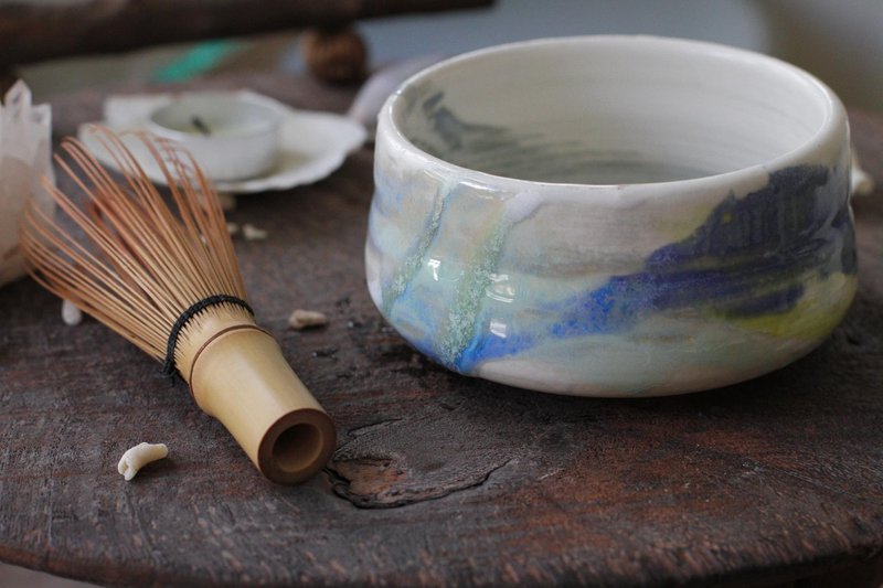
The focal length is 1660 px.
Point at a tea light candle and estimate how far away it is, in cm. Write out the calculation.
Location: (222, 132)
Edge pixels: (152, 113), (278, 148)
Size in the image = √((278 - 152)² + (148 - 113)²) = 131 px
Physical size ≈ 4.4 cm
Depth = focal length × physical size / size in the image = 1660 × 4.4 / 131 = 55.8 cm
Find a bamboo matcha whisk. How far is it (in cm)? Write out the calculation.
Location: (176, 297)
Edge pixels: (63, 141), (318, 469)
Size in the image = √((318 - 63)² + (469 - 141)²) = 415 px
Physical size ≈ 10.9 cm
Depth = focal length × physical size / size in the image = 1660 × 10.9 / 415 = 43.6 cm
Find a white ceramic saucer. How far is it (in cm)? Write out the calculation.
Location: (296, 141)
Edge pixels: (80, 128), (360, 146)
Size in the image = √((360 - 80)² + (146 - 128)²) = 281 px
Physical size ≈ 9.6 cm
Depth = focal length × physical size / size in the image = 1660 × 9.6 / 281 = 56.7 cm
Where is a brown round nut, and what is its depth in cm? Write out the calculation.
Location: (334, 54)
Edge pixels: (302, 41), (365, 67)
Size in the image = √((365 - 302)² + (67 - 41)²) = 68 px
Physical size ≈ 2.7 cm
Depth = focal length × physical size / size in the image = 1660 × 2.7 / 68 = 65.9 cm
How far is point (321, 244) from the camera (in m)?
0.505
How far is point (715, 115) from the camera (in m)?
0.470
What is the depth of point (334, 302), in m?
0.471
